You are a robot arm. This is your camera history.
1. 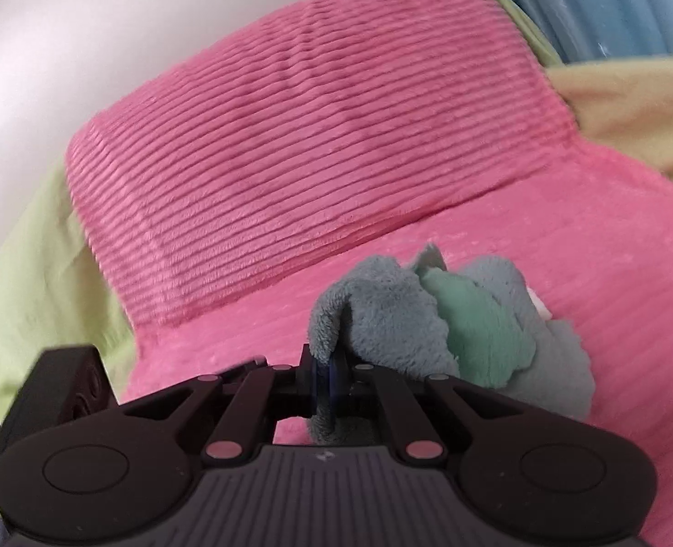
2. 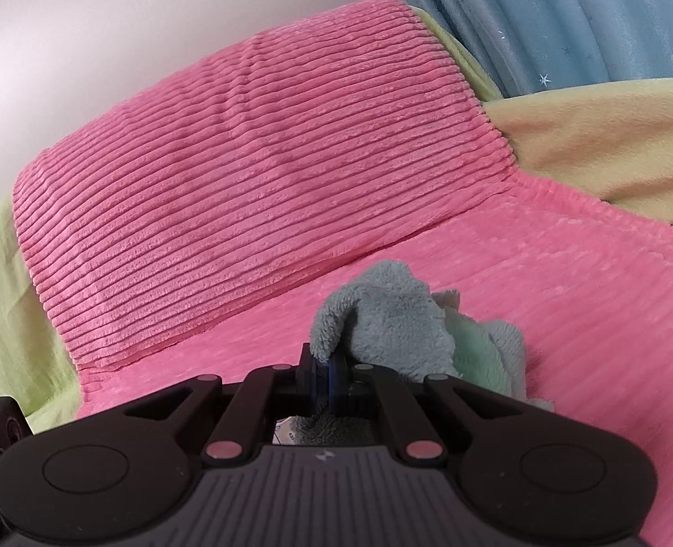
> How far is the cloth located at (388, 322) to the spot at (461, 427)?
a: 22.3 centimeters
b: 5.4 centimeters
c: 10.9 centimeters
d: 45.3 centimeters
b
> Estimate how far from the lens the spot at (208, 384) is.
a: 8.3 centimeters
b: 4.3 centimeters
a
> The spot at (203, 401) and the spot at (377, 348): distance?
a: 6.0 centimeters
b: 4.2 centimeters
a
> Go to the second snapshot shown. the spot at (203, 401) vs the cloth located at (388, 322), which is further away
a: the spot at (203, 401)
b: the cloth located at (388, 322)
b
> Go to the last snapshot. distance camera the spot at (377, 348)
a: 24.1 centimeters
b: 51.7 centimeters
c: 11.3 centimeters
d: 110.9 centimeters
c
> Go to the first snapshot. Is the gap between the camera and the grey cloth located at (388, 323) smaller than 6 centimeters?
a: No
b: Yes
a
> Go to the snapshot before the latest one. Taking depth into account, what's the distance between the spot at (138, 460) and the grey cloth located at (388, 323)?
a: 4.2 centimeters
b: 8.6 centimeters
b
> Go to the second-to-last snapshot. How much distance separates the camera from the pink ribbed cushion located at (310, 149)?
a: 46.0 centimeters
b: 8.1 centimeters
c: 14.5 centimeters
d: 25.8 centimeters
a
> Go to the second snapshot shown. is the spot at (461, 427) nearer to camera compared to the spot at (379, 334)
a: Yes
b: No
a
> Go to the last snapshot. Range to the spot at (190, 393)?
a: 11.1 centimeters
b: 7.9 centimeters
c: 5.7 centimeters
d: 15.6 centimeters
b
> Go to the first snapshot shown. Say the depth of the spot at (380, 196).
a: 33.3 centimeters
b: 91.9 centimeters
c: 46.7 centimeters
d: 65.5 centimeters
c
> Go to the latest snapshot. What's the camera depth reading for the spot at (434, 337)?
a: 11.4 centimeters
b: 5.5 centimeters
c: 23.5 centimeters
a
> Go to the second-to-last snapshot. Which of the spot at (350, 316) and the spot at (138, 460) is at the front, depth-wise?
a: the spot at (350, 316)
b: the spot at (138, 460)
b
